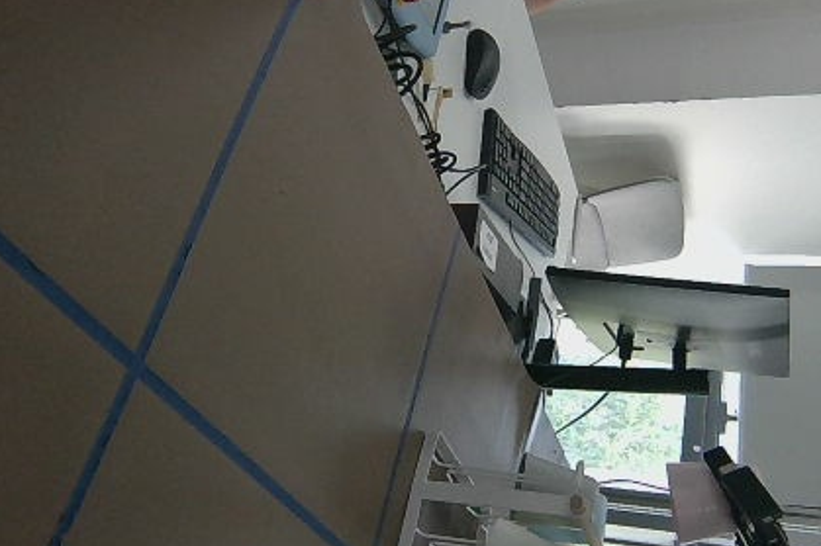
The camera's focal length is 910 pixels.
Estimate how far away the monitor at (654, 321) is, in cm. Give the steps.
Actual size ≈ 31.0 cm
Edge pixels: (569, 314), (787, 334)
Apparent size = √((787 - 569)² + (334 - 314)²) = 219 px
Distance = focal length · actual size / apparent size = 910 · 31.0 / 219 = 128.8 cm
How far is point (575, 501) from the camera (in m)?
0.850
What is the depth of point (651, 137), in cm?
263.3
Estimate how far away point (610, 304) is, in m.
1.317
